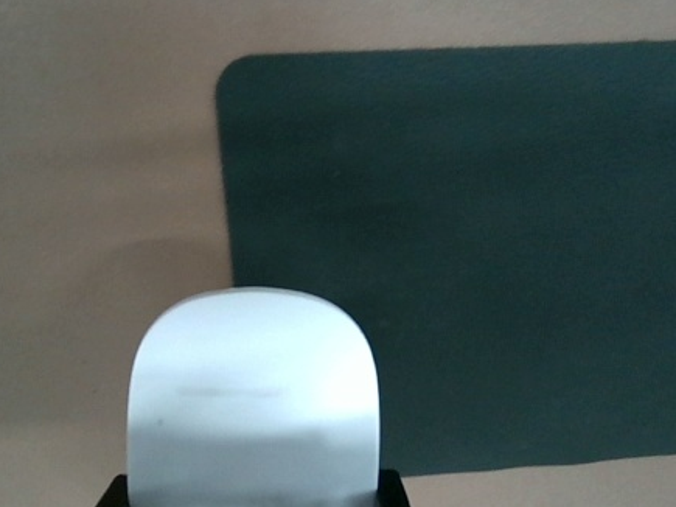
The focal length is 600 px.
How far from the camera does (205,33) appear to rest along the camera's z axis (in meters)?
0.158

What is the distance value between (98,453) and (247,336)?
114mm

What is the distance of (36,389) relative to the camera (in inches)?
7.86

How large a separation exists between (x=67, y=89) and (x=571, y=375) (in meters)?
0.196

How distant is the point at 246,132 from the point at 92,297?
2.88 inches

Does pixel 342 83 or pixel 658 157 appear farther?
pixel 658 157

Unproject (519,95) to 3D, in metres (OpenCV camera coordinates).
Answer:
(0.052, -0.045, 0.178)

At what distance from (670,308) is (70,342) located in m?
0.209

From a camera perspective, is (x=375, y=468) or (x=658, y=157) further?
(x=658, y=157)

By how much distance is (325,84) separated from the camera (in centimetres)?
16.8

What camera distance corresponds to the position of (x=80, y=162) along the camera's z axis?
6.61 inches

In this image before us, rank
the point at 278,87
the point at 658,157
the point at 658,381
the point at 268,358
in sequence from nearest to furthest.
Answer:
the point at 268,358
the point at 278,87
the point at 658,157
the point at 658,381

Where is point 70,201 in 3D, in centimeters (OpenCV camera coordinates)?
(-7.9, -1.5, 17.3)

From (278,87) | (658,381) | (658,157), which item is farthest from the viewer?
(658,381)

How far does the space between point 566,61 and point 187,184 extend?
11.4 centimetres

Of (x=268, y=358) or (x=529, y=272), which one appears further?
(x=529, y=272)

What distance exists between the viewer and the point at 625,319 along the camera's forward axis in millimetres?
220

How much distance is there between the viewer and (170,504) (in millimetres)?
142

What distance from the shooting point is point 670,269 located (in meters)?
0.213

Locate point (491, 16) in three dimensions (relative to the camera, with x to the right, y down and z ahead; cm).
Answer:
(4.1, -6.4, 16.7)

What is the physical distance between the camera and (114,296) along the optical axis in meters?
0.188

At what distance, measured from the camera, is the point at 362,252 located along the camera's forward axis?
19.2 cm

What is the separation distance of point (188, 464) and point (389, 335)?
3.44 inches
